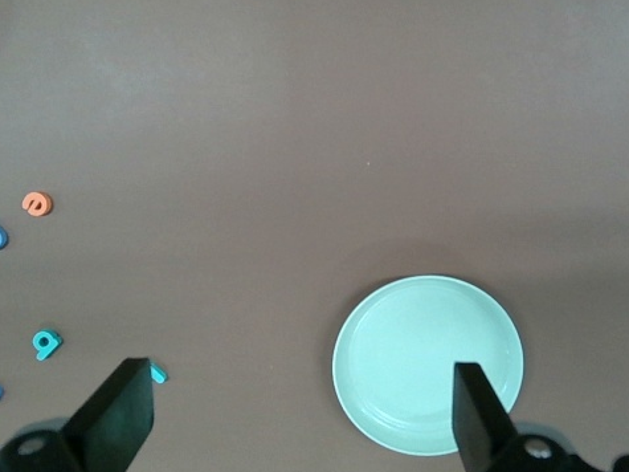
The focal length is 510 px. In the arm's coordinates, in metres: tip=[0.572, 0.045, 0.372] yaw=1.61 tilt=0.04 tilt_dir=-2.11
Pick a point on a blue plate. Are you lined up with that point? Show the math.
Blue plate: pixel (404, 337)
Spot straight below the gripper: (340, 210)
Error right in the image ≈ 0.068 m
Error up in the image ≈ -0.138 m
Image right, in the arm's axes = (cos(yaw), sin(yaw)) = (cos(1.61), sin(1.61)) = (-0.039, 0.999)
Image up, in the arm's axes = (-sin(yaw), cos(yaw)) = (-0.999, -0.039)
Move = error right × image right + error up × image up = 0.068 × (-0.039, 0.999) + (-0.138) × (-0.999, -0.039) = (0.135, 0.073) m
New position = tip + move = (0.572, 0.045) + (0.135, 0.073) = (0.707, 0.118) m
Distance to move = √(0.135² + 0.073²) = 0.153 m
Lined up (within 0.02 m)? 0.153 ≥ 0.02, so no
